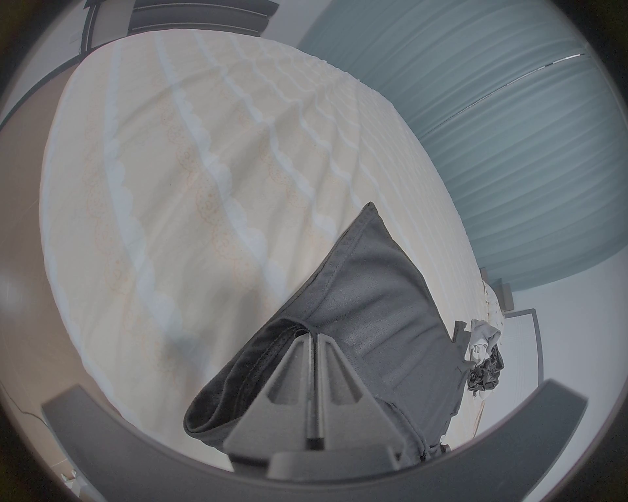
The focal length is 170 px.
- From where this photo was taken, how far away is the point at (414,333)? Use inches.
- 8.3 in
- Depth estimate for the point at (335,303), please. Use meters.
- 0.141 m
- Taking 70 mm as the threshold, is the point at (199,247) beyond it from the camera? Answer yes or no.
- yes
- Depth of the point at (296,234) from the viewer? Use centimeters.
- 14.9 cm
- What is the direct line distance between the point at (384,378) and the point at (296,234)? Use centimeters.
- 18.3 cm
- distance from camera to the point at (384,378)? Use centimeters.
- 15.2 cm
